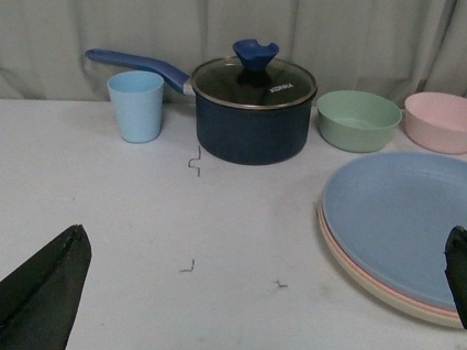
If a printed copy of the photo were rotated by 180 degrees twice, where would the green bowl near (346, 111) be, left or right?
Right.
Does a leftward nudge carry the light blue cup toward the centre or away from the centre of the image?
Away from the centre.
